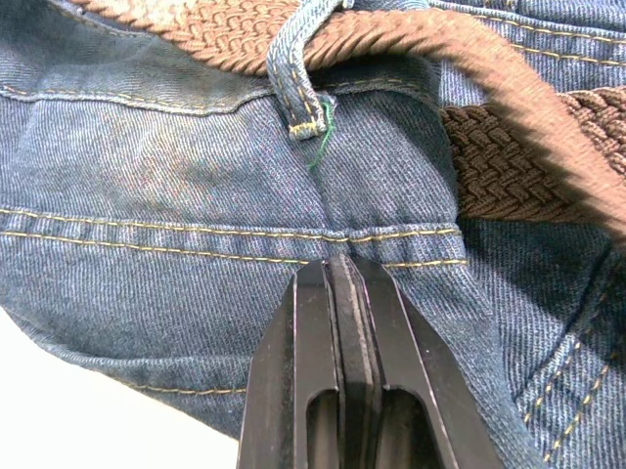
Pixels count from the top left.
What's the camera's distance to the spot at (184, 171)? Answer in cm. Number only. 10.8
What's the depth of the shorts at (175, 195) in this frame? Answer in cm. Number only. 10.9
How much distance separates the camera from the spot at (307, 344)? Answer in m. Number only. 0.064
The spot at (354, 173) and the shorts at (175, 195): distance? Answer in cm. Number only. 5.1
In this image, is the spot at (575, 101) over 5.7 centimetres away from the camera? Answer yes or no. yes
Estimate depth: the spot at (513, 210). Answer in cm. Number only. 9.5
